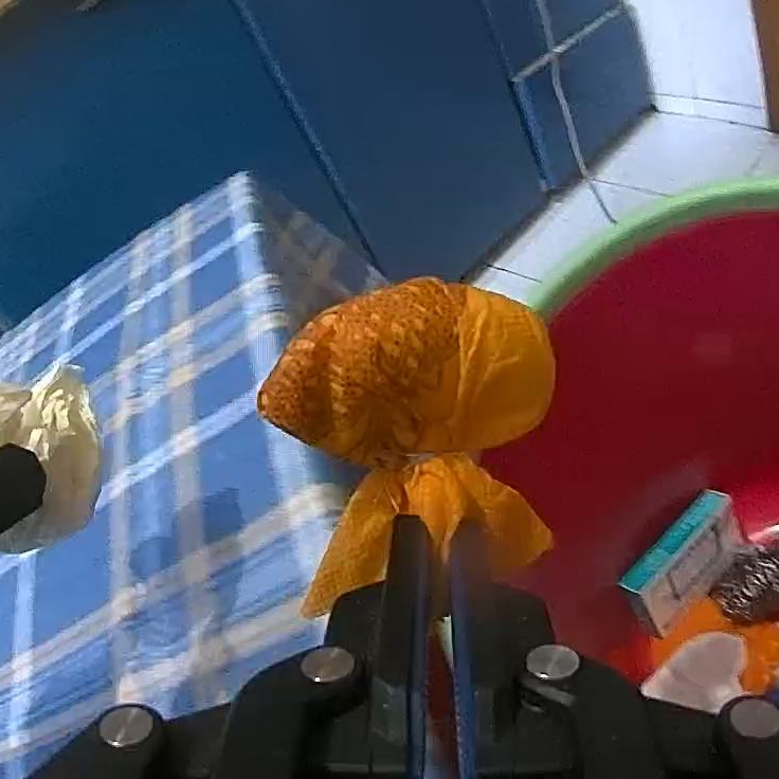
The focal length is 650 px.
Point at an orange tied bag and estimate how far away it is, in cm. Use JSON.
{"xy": [411, 383], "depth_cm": 11.4}
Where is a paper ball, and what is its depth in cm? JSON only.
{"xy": [19, 420], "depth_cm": 14.5}
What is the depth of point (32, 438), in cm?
14.5
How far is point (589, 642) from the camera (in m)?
0.336
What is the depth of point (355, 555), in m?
0.122
